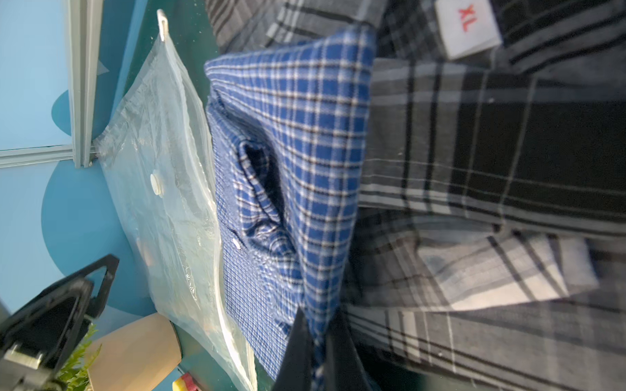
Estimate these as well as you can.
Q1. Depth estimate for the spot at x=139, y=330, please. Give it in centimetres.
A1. Roughly 65.5 cm from the viewpoint.

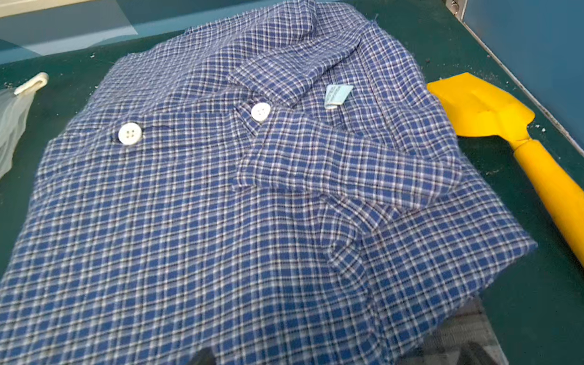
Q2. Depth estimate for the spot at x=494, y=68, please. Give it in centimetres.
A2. Roughly 31.1 cm from the viewpoint.

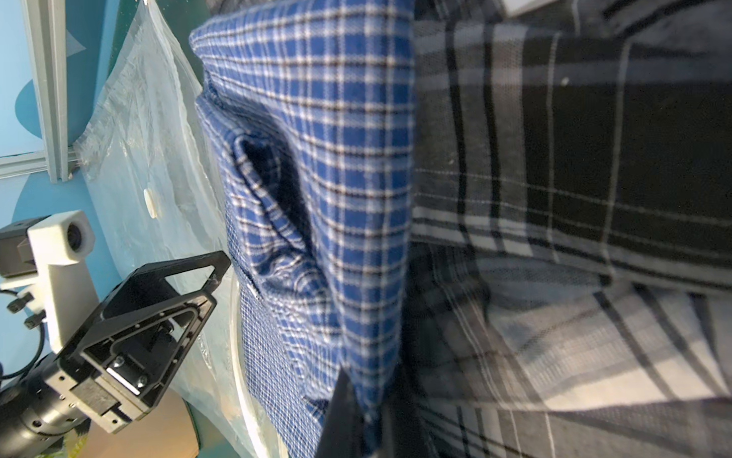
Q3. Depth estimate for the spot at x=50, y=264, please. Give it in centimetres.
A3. Roughly 22.4 cm from the viewpoint.

